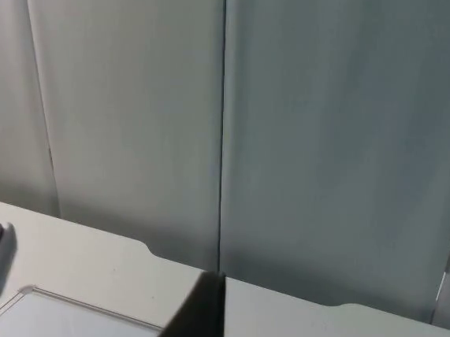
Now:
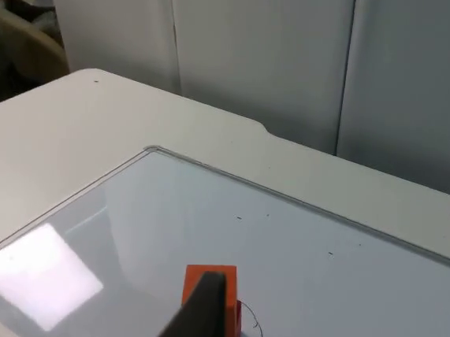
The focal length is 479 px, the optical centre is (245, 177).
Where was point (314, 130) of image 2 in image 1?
[198, 246]
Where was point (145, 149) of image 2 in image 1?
[19, 292]
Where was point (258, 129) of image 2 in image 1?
[141, 251]
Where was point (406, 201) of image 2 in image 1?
[284, 318]
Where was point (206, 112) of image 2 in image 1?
[87, 236]
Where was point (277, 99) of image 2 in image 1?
[158, 218]
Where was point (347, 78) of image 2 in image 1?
[221, 200]
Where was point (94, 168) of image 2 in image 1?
out of view
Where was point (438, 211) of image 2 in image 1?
[313, 325]
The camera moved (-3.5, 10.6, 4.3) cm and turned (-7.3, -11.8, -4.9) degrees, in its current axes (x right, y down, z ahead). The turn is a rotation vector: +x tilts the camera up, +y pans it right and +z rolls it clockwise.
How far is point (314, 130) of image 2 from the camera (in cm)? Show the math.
In image 1: (198, 246)
Lens distortion: small
With the camera's turn undone = (198, 246) rotated by (7.3, 11.8, 4.9) degrees = (294, 184)
Parallax in y = 184 - 130 = 54 px
Pixels from centre = 184 - 177 = 7 px
Depth = (focal length · move down - pixels from centre · move ahead) / parallax = (479 · 10.6 - 7 · 4.3) / 54 = (5077.4 - 30.1) / 54 = 5047.3 / 54 = 93.5 cm
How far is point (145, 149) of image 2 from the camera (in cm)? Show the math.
In image 1: (19, 292)
Lens distortion: small
With the camera's turn undone = (19, 292) rotated by (7.3, 11.8, 4.9) degrees = (128, 209)
Parallax in y = 209 - 149 = 60 px
Pixels from centre = 209 - 177 = 32 px
Depth = (focal length · move down - pixels from centre · move ahead) / parallax = (479 · 10.6 - 32 · 4.3) / 60 = (5077.4 - 137.6) / 60 = 4939.8 / 60 = 82.3 cm
